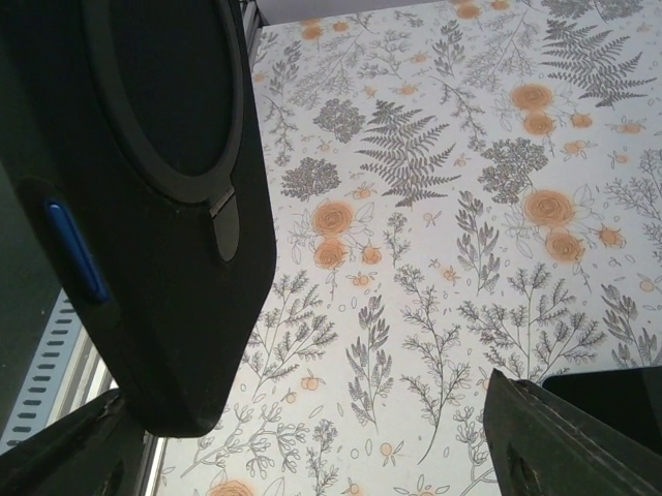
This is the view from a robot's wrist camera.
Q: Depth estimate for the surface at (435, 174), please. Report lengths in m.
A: Close to 0.44 metres.
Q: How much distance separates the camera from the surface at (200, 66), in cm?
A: It's roughly 10 centimetres from the lens.
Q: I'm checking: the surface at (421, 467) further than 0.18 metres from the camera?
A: Yes
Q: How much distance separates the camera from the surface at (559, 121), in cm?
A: Roughly 45 centimetres from the viewpoint.
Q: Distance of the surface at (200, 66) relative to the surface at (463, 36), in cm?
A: approx 54 centimetres
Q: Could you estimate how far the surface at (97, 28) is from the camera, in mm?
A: It's 66 millimetres away.
